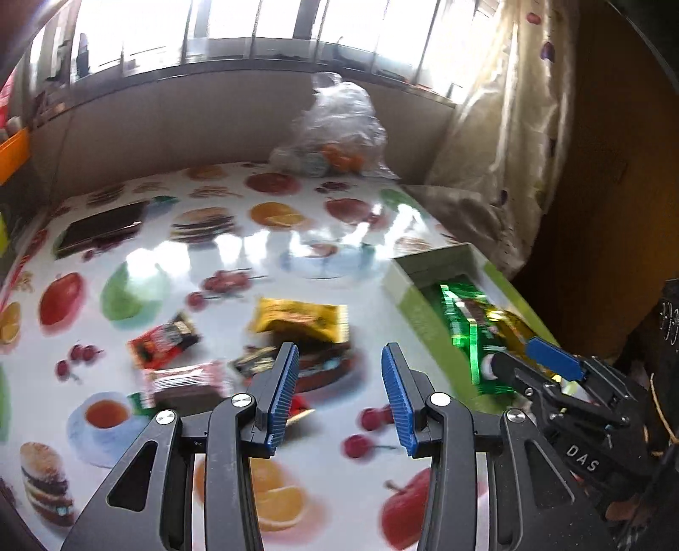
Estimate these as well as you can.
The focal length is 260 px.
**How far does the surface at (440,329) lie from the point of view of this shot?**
217 millimeters

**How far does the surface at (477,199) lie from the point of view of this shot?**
590 millimeters

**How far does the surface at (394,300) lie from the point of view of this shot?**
274 millimeters

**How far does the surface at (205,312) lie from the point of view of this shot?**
221 millimeters

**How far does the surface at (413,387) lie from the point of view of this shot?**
85 millimeters

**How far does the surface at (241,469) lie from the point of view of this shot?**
49 millimeters

